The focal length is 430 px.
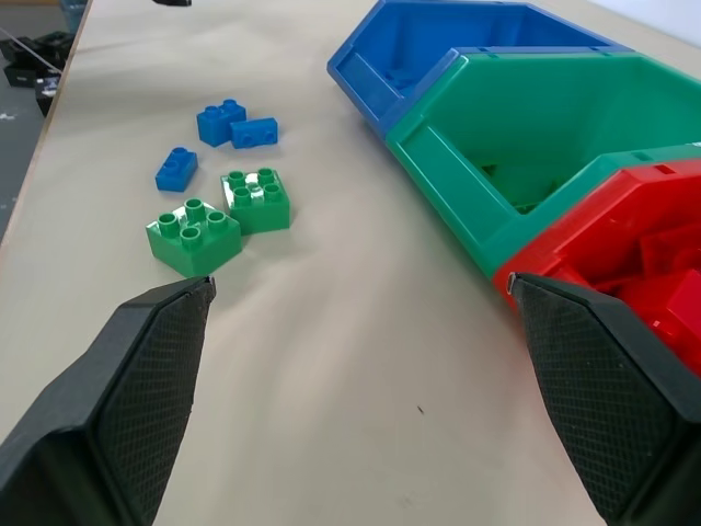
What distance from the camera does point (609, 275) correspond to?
18.0 centimetres

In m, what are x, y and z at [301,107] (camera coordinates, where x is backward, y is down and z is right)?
(-0.349, -0.124, -0.035)

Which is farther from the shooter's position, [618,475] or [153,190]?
[153,190]

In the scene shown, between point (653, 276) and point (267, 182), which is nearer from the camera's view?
point (653, 276)

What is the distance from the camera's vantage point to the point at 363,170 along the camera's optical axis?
11.27 inches

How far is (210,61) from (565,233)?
360 mm

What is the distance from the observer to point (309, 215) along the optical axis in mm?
249

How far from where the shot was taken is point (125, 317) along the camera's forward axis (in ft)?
0.238

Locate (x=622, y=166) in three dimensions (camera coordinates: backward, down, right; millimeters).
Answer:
(-165, -37, 107)

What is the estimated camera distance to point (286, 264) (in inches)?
8.64

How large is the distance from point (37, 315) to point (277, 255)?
108mm

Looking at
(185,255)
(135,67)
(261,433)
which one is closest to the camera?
(261,433)

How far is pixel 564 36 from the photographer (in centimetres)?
31.7

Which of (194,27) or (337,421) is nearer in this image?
(337,421)

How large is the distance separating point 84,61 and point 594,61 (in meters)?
0.399

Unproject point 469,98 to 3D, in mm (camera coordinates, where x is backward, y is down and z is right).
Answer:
(-246, -93, 71)

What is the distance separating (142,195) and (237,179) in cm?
6.1

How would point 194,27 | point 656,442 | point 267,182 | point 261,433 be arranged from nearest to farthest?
point 656,442 < point 261,433 < point 267,182 < point 194,27

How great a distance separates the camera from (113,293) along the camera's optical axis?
0.643 feet

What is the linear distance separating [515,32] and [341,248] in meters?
0.268

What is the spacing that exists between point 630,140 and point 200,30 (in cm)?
42.5

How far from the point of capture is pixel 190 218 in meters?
0.210

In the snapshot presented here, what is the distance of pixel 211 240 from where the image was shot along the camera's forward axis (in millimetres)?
203
